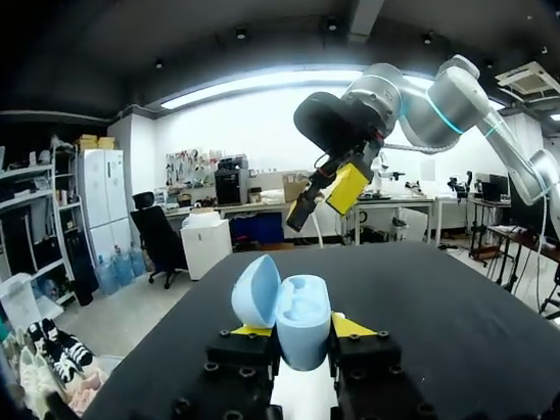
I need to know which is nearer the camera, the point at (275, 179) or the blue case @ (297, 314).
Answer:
blue case @ (297, 314)
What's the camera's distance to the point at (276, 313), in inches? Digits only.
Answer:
3.5
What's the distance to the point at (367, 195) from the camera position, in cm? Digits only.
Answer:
228.1
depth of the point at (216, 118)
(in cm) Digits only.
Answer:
320.6
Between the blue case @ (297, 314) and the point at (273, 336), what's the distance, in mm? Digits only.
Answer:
18
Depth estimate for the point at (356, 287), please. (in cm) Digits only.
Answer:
39.6
